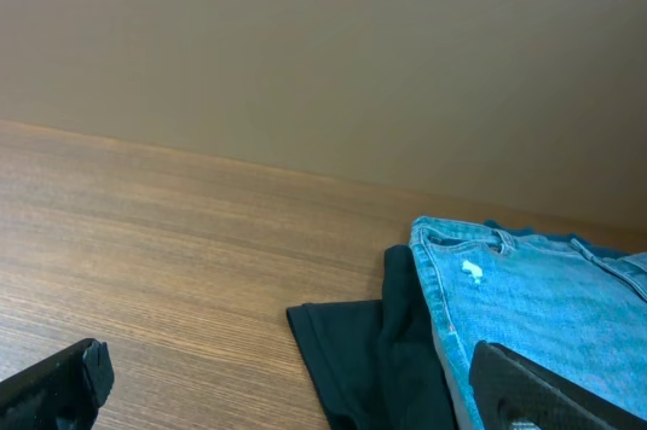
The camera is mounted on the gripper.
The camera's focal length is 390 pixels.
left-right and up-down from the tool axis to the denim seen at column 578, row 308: Right: 244 mm / down: 138 mm.
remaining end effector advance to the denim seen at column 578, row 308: 199 mm.
